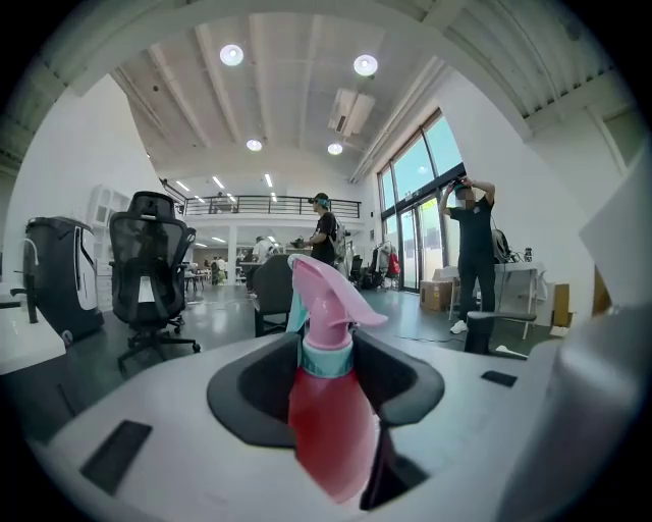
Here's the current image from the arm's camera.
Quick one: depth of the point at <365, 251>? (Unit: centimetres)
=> Approximately 615.4 centimetres.
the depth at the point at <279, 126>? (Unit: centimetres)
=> Approximately 468.1 centimetres.
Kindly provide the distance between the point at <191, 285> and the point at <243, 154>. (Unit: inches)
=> Approximately 221.7 inches.
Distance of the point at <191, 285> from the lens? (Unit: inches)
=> Approximately 177.6 inches.
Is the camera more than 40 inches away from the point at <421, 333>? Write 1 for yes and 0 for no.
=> 1
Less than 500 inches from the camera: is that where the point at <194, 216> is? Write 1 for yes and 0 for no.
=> 1
